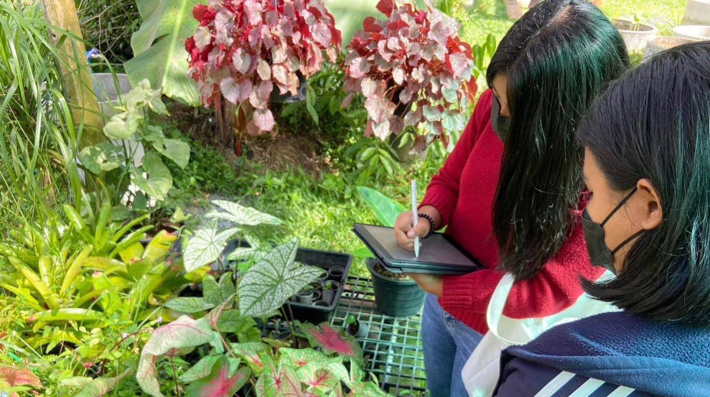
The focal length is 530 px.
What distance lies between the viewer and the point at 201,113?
3539mm

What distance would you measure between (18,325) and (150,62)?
1.46 m

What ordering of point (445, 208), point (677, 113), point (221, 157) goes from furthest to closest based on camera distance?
point (221, 157) → point (445, 208) → point (677, 113)

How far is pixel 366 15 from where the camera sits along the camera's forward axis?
3.00 m

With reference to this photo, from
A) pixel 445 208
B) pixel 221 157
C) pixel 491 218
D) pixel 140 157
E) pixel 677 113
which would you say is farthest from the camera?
pixel 221 157

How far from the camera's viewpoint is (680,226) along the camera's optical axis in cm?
66

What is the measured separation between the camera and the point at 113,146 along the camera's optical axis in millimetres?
2215

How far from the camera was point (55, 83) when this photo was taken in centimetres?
202

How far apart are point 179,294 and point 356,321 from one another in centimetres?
65

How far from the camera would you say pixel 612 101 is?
2.46 feet

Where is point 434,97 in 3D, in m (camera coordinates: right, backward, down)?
(0.40, -2.68, -0.51)

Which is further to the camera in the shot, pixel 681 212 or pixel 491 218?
pixel 491 218

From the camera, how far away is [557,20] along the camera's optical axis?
1062 mm

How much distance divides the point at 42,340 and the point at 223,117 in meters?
2.00

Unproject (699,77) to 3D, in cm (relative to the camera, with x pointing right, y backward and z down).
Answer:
(43, -66, -15)

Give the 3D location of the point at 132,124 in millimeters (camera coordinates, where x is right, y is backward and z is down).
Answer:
(-859, -2053, -286)

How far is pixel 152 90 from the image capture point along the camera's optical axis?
237 cm

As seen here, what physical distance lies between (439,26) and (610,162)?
1.98m

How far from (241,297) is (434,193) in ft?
2.07

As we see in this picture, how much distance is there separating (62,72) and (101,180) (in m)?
0.46

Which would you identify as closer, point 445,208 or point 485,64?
point 445,208

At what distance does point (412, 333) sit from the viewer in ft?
7.13
